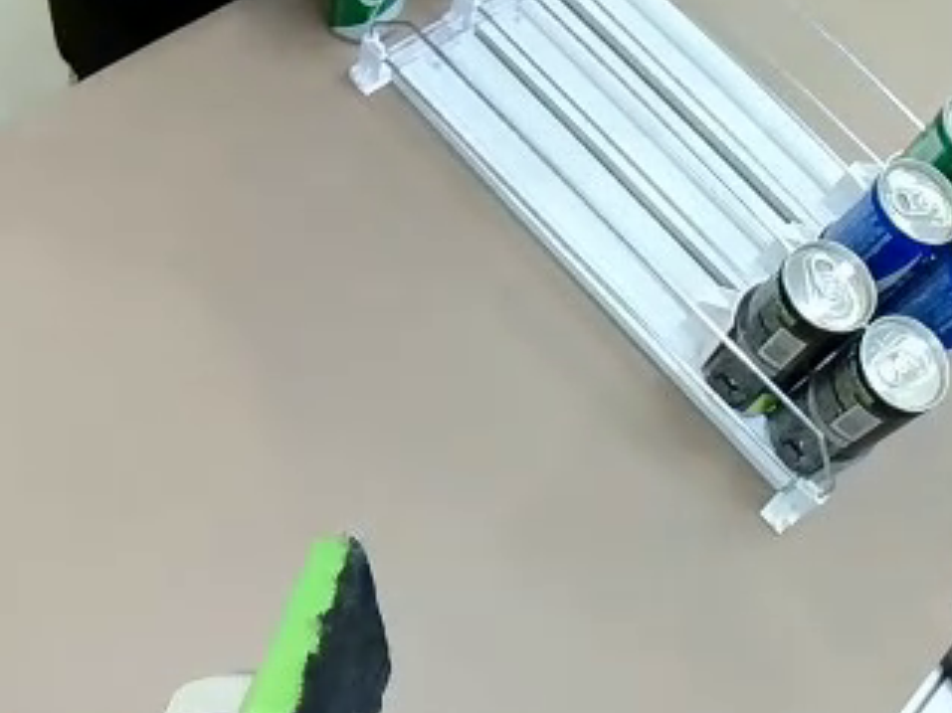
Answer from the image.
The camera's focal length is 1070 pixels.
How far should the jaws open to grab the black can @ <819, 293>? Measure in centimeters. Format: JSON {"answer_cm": 4.9}
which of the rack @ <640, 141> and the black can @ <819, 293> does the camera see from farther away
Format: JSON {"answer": "rack"}
